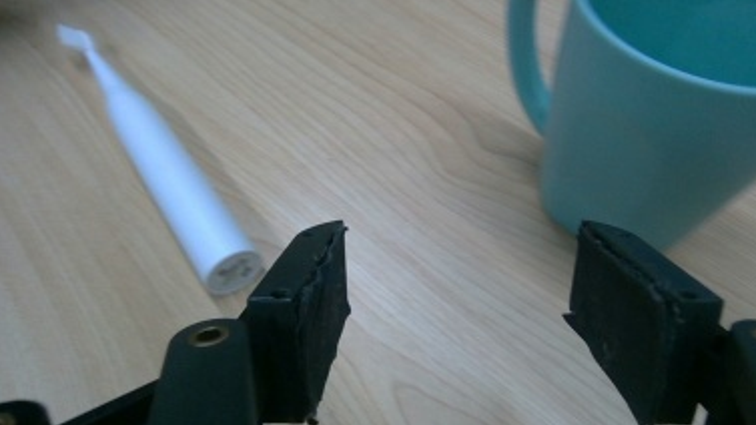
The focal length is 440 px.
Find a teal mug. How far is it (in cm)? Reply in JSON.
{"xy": [698, 79], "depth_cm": 10.5}
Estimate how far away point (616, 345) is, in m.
0.083
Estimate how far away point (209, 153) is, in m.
0.237
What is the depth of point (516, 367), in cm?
17.2
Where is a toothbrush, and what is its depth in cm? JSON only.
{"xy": [217, 249], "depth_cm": 17.7}
